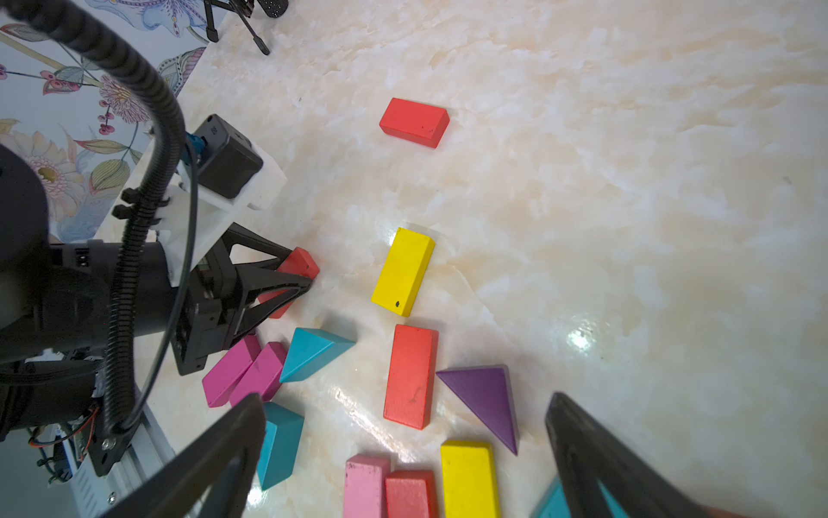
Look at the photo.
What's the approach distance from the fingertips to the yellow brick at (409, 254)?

13.8 centimetres

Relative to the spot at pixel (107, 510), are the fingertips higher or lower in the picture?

higher

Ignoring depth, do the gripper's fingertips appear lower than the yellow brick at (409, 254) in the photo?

yes

